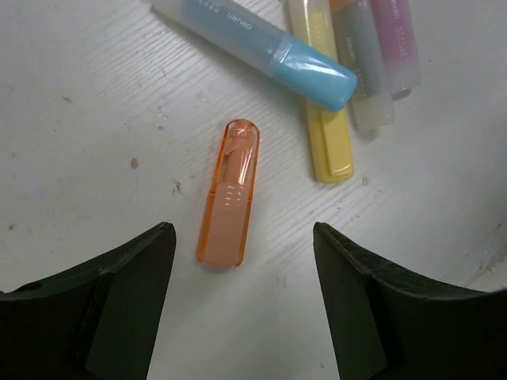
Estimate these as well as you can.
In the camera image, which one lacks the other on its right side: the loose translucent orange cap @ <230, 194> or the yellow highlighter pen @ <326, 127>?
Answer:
The yellow highlighter pen.
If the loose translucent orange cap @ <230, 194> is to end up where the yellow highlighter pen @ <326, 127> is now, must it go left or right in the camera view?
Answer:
Right.
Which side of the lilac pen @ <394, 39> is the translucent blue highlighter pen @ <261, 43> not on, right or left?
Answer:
Right.
